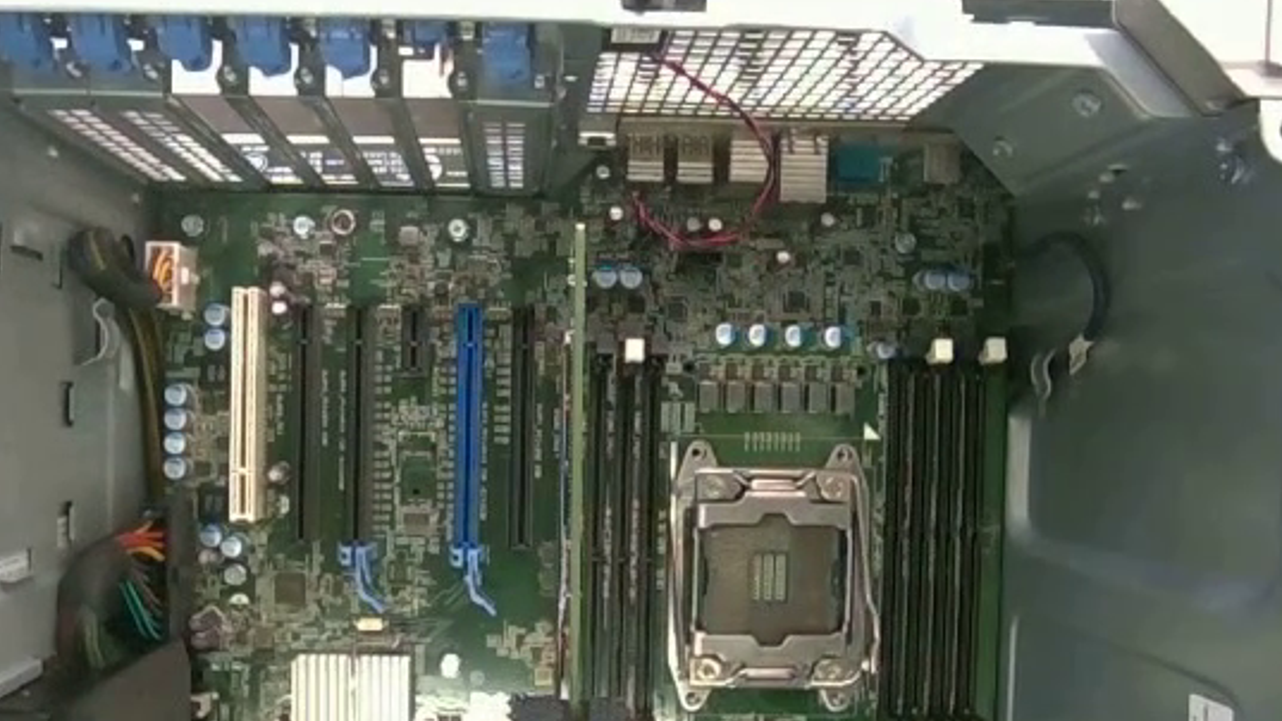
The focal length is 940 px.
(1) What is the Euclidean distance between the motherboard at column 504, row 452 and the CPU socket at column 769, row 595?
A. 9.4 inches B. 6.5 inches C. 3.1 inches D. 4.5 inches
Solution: D
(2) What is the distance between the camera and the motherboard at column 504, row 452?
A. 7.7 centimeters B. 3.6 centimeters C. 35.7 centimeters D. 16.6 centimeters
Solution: C
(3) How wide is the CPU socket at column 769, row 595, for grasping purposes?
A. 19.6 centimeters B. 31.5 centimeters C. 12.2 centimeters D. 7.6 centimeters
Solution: D
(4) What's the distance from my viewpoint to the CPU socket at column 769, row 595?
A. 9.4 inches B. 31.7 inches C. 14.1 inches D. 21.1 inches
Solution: C
